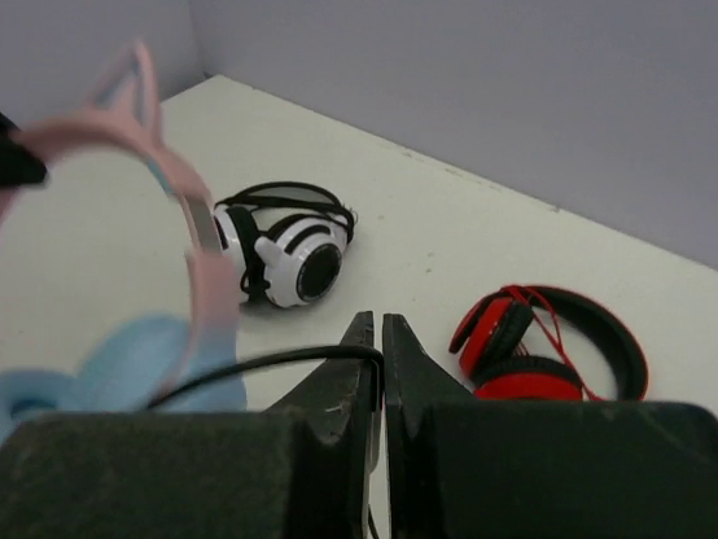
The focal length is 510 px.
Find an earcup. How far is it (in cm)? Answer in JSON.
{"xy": [533, 376], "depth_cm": 40.5}
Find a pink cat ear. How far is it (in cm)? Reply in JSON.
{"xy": [126, 88], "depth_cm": 23.9}
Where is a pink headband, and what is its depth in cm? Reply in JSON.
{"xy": [121, 117], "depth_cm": 24.7}
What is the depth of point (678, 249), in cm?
63.5
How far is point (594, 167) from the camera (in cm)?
63.7
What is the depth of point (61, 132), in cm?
26.1
